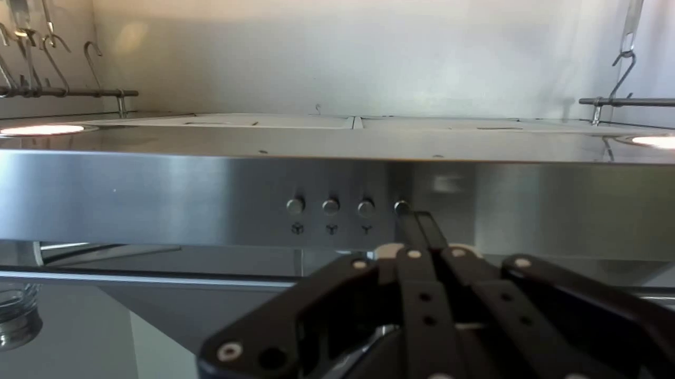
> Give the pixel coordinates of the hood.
<338, 176>
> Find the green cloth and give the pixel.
I don't see the green cloth anywhere in the frame.
